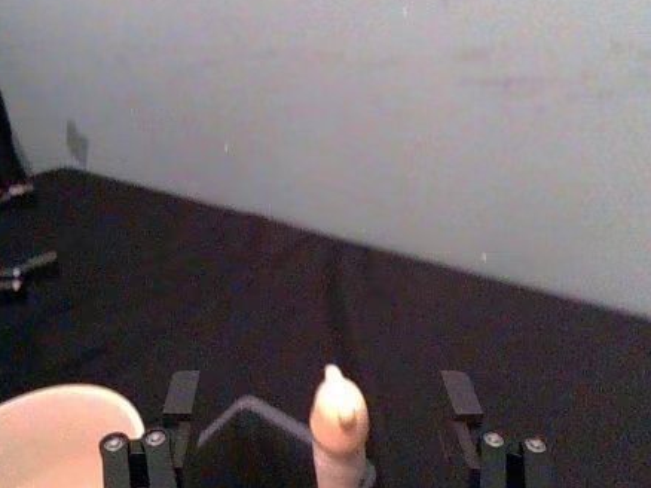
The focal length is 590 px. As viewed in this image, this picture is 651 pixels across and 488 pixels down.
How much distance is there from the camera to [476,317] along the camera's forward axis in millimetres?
435

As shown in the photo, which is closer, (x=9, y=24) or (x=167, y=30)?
(x=167, y=30)

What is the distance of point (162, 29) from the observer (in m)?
0.580

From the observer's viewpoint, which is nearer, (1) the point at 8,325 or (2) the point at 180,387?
(2) the point at 180,387

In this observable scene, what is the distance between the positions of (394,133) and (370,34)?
0.080m

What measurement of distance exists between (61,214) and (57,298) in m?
0.207

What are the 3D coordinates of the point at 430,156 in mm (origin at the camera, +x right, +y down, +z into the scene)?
(82, -69, 464)

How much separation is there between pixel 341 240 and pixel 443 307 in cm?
13.7

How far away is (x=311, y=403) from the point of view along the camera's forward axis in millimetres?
389

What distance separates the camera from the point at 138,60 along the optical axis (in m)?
0.632

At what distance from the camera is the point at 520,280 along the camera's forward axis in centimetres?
47.2

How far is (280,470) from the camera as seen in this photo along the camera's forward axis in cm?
23.4

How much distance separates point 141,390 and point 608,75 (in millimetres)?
373

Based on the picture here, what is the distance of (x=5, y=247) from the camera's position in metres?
0.682

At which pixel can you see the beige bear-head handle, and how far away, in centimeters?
(339, 435), 16.9 centimeters

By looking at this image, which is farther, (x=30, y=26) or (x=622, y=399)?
(x=30, y=26)

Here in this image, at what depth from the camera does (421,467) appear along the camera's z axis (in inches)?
13.22

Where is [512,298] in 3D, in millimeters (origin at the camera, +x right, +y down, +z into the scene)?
(138, 40, 447)
